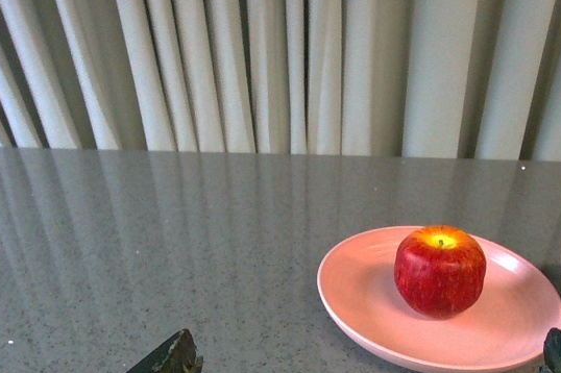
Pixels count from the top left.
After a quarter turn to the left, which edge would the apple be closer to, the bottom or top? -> top
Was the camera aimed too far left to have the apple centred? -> yes
